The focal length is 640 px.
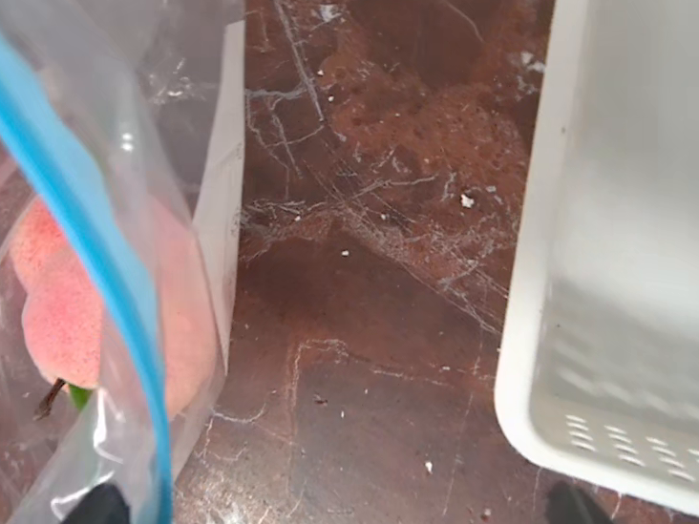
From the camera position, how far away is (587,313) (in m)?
0.296

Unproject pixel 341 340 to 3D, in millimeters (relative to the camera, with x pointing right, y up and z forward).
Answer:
(-5, -33, 325)

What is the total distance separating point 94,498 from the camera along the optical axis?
0.094 metres

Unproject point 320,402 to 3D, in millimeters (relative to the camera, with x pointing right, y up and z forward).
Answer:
(-15, -60, 326)

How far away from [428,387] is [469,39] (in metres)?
0.160

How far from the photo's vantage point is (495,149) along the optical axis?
311mm

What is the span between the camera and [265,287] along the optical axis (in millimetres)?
337

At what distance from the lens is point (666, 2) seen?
0.954ft

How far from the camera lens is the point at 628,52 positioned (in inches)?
11.60

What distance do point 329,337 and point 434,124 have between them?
0.111 metres

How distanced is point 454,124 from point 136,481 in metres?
0.227

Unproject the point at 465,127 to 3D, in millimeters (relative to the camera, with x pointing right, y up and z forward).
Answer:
(57, 64, 316)

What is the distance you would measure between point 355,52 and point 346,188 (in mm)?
69

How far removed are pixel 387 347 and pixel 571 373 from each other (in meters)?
0.083

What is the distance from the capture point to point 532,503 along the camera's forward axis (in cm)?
30.0

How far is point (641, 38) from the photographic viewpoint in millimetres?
293

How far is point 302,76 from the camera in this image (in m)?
0.340

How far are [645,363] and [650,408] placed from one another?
17 mm
